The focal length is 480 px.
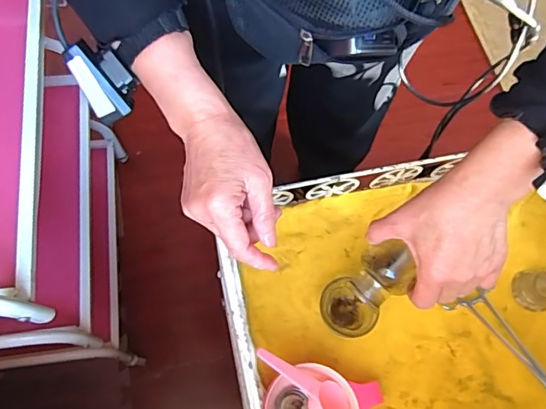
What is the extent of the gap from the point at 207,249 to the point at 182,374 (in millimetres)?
380

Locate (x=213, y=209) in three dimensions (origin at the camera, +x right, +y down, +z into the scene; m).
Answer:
(-0.047, 0.004, 0.370)

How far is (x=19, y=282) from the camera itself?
47.9 cm

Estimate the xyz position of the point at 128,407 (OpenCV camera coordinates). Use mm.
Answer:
(-303, 425, 1008)

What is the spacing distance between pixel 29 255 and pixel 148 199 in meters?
0.768

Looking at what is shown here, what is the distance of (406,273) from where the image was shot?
486mm

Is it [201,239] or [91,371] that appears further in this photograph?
[201,239]

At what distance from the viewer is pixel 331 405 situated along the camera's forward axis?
45.3 centimetres

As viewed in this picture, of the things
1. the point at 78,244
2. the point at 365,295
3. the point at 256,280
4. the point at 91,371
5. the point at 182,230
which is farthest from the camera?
the point at 182,230

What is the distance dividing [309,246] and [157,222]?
800mm

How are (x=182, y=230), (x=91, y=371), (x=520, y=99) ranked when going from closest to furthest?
(x=520, y=99), (x=91, y=371), (x=182, y=230)

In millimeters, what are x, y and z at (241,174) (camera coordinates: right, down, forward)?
(-25, -24, 378)

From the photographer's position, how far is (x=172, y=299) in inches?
48.49

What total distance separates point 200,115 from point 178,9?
89mm

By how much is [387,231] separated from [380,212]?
0.131 metres

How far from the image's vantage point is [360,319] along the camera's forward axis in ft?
1.674

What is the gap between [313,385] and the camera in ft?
1.474

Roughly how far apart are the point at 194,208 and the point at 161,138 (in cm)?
96.5

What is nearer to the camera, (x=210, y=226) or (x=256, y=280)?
(x=210, y=226)

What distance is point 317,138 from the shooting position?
87.6 centimetres

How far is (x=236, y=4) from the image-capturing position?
43.1 centimetres

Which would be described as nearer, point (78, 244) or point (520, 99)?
point (520, 99)

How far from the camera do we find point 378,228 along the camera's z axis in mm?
444
